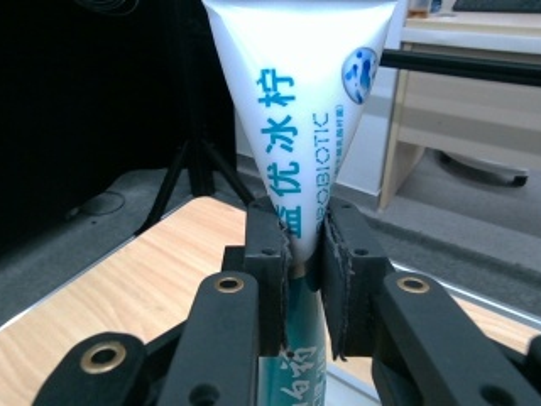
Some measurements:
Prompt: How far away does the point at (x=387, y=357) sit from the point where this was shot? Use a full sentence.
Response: The depth of the point at (x=387, y=357) is 2.7in.

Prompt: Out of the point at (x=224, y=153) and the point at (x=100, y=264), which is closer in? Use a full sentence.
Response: In the depth comparison of the point at (x=224, y=153) and the point at (x=100, y=264), the closer one is the point at (x=100, y=264).

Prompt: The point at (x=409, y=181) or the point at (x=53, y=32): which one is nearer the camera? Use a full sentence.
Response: Of the point at (x=409, y=181) and the point at (x=53, y=32), nearest the camera position is the point at (x=53, y=32).

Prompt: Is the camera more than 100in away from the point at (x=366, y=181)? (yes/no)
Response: No

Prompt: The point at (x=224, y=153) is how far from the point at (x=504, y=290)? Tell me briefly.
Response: Straight-line distance, the point at (x=504, y=290) to the point at (x=224, y=153): 47.0in.

